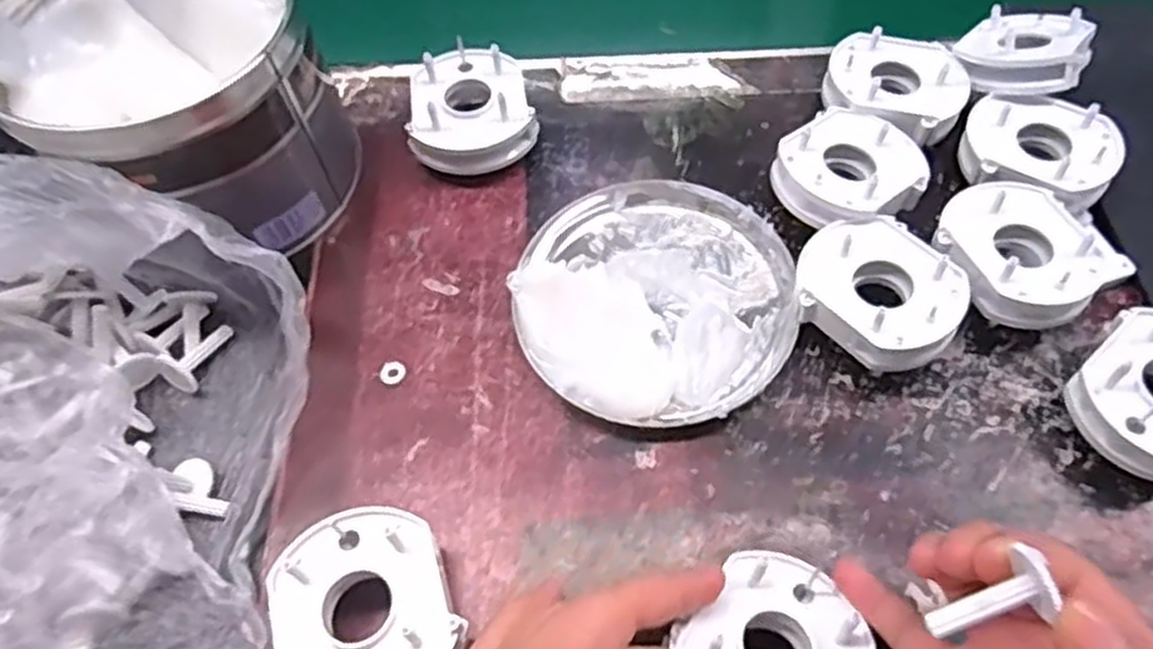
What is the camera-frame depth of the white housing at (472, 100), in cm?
42.3
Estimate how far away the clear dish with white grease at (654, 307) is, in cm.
37.1
